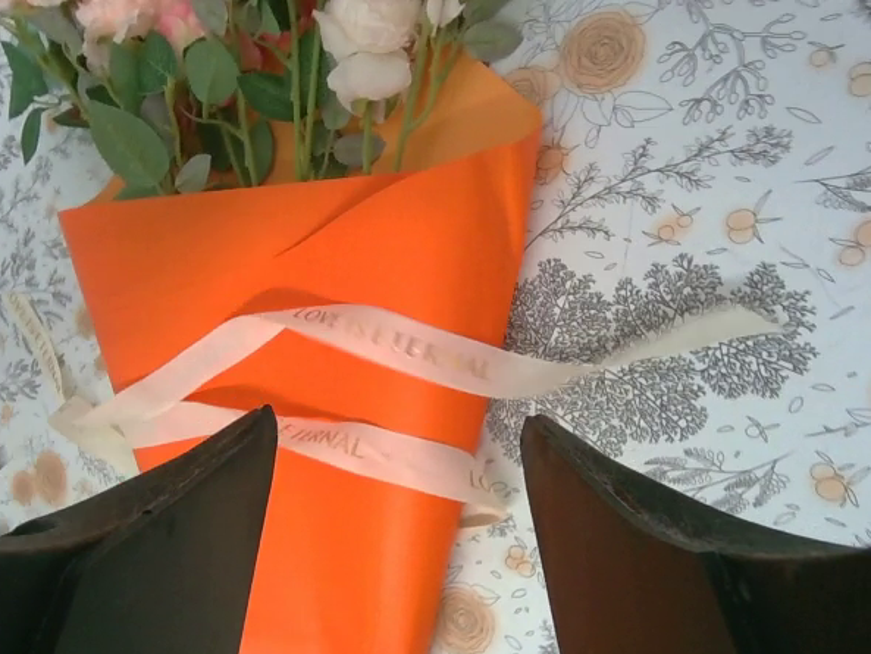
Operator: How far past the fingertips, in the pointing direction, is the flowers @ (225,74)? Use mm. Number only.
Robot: 243
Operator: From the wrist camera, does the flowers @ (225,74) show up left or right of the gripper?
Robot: left
